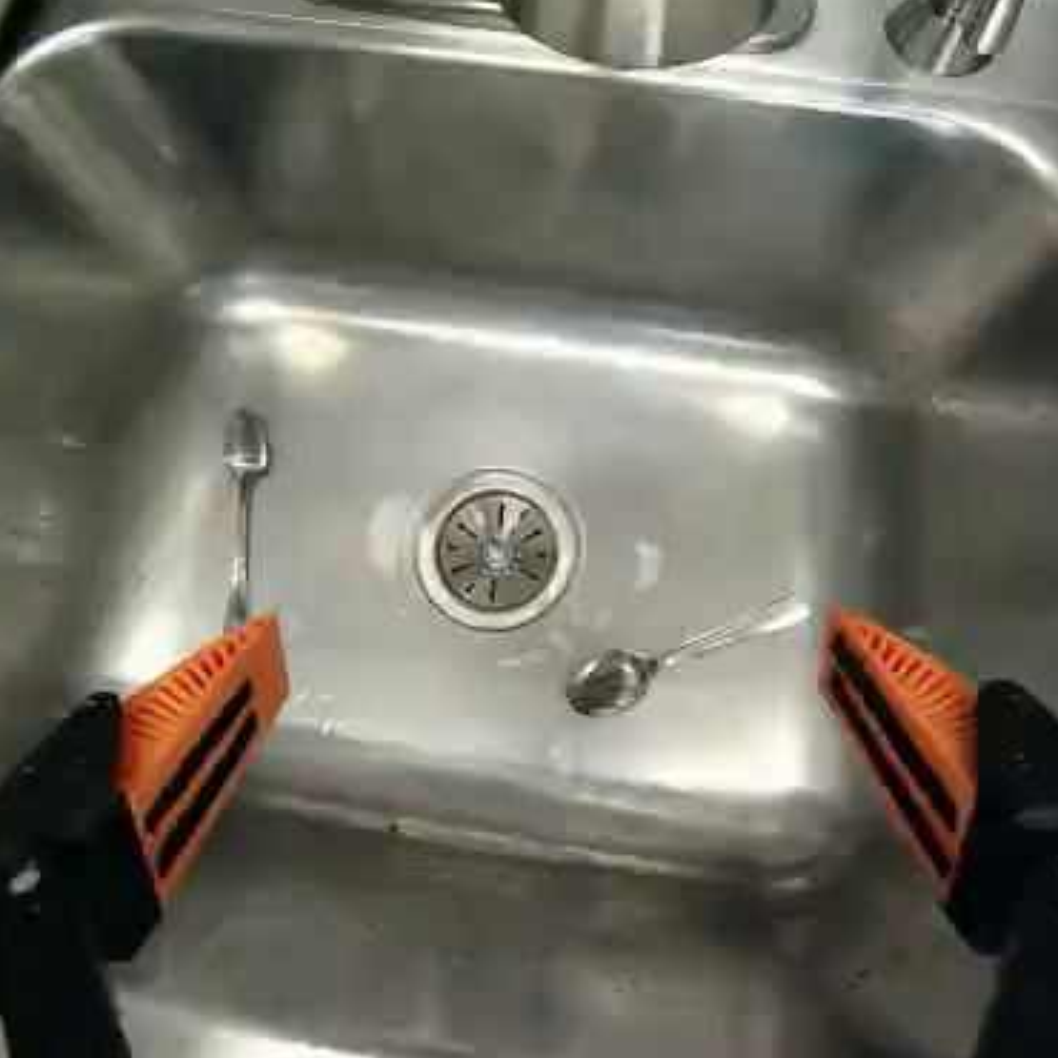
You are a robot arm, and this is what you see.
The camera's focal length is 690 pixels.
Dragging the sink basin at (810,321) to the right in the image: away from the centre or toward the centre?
away from the centre

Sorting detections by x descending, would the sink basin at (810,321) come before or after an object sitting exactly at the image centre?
before

